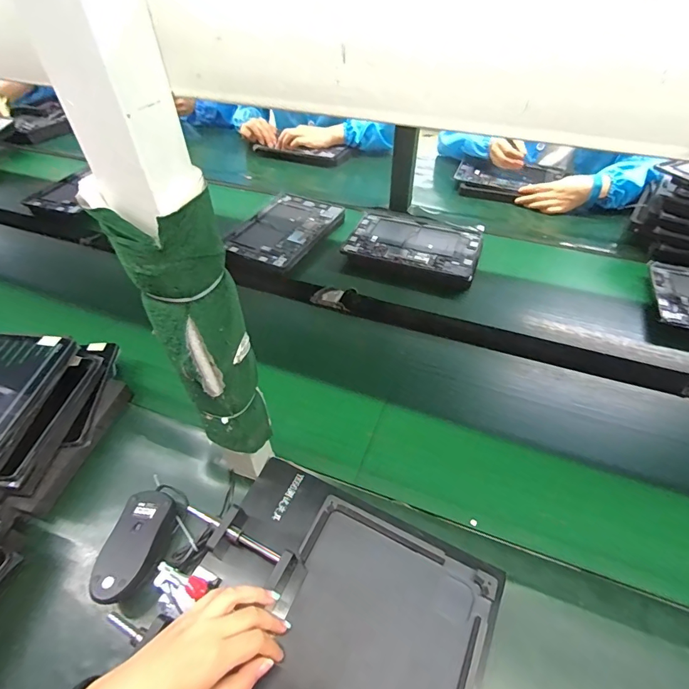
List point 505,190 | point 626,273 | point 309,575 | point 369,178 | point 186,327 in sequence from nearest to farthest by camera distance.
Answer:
point 186,327 < point 309,575 < point 626,273 < point 505,190 < point 369,178

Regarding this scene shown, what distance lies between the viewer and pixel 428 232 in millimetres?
869

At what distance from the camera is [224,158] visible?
1.283 metres

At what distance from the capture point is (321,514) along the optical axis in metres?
0.452

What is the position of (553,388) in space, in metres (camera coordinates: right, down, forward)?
(0.320, 0.068, 0.629)

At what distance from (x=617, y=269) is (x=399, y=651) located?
0.755 meters

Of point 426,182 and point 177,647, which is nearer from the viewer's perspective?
point 177,647

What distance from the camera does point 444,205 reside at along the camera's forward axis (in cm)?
106.9

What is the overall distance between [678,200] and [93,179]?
948 millimetres

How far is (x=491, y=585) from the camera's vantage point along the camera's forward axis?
40.1 cm

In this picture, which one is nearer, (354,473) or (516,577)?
(516,577)

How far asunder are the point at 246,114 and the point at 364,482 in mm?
1269

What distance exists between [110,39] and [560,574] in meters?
0.570

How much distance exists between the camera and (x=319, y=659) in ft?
1.231

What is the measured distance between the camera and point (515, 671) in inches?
15.09

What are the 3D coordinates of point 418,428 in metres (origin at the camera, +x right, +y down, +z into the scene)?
(0.106, 0.120, 0.584)

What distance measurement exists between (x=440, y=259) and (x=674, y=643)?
24.42 inches

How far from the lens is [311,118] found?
4.279 ft

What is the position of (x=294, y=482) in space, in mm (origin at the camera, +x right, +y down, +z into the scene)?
(-60, 165, 490)

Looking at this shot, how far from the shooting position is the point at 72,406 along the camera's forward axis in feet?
1.698

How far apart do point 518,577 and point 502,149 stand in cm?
91.0

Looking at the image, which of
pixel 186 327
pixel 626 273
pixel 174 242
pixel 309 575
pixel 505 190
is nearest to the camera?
pixel 174 242

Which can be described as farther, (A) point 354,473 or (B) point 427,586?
(A) point 354,473
